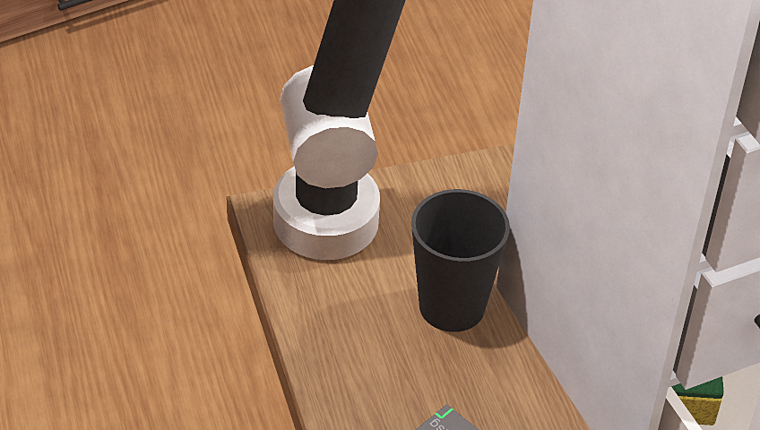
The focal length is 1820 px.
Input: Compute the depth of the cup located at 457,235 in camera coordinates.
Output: The camera depth at the cup located at 457,235 is 4.4 ft.
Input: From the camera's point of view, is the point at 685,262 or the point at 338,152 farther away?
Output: Between the point at 338,152 and the point at 685,262, the greater distance from the camera belongs to the point at 338,152.
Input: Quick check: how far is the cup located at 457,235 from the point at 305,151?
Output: The estimated distance from the point at 305,151 to the cup located at 457,235 is 0.4 ft.
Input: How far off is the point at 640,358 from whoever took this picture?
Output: The point at 640,358 lies at roughly 3.8 ft from the camera.
